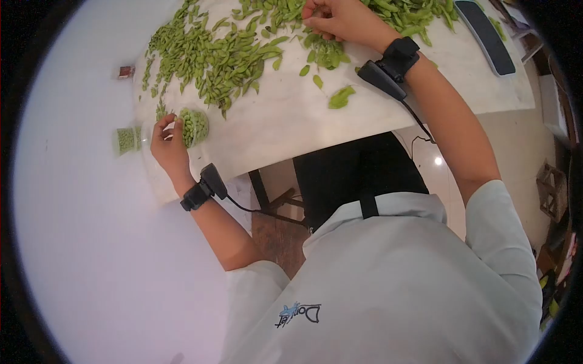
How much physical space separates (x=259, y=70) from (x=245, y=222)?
0.944m

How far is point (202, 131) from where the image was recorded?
1.166 feet

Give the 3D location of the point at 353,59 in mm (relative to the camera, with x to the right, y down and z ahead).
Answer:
(85, -205, 231)

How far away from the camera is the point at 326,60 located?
24.2 cm

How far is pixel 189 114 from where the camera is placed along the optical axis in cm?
33.2

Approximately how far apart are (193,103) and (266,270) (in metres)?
0.411

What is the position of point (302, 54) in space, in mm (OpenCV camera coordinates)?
(6, -228, 252)

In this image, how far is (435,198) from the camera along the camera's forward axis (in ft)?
1.019

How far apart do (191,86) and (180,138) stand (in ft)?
0.605

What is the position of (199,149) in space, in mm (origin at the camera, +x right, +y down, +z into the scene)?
(-251, -103, 413)

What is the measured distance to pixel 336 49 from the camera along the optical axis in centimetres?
22.8

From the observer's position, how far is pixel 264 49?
0.265 metres

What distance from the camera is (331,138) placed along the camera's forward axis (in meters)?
0.294

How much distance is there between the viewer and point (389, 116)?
244 millimetres

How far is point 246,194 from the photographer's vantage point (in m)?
1.120

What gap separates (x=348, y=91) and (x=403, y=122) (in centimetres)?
9.5
